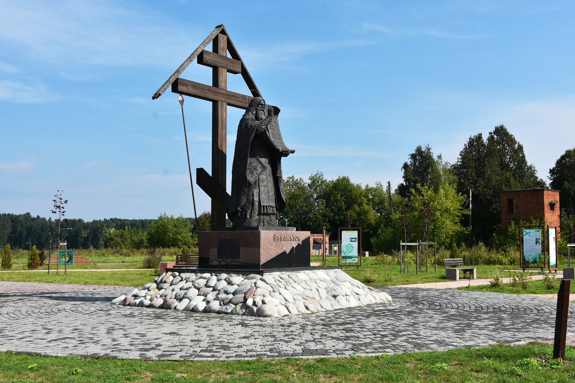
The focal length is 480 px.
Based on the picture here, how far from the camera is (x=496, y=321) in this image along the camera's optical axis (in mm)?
8383

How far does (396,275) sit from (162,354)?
15282mm

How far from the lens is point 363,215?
209 feet

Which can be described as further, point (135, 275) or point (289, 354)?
point (135, 275)

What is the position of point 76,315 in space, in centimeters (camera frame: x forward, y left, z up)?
(905, 394, -233)

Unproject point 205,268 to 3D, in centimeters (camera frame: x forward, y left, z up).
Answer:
(1116, 189, -179)

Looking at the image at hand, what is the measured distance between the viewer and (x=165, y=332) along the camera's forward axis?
725cm

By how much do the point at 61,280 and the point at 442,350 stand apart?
56.0 feet

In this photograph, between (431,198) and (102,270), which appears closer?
(102,270)

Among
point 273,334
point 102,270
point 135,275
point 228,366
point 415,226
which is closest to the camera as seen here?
point 228,366

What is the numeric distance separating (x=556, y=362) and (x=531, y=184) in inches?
2012

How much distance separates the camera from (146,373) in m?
4.85

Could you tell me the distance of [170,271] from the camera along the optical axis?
11.7 metres

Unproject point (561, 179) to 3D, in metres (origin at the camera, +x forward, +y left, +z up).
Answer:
(48.88, -27.74, 1.24)

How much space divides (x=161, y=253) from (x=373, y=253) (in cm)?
2252

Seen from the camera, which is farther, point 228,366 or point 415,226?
point 415,226

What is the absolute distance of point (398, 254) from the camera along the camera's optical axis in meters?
31.2

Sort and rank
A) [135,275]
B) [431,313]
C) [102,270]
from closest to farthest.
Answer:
[431,313] → [135,275] → [102,270]

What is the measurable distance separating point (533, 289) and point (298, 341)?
10.3 meters

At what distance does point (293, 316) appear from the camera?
29.8 ft

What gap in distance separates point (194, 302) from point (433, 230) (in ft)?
106

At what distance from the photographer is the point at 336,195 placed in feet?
221

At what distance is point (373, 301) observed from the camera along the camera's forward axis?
1101 cm
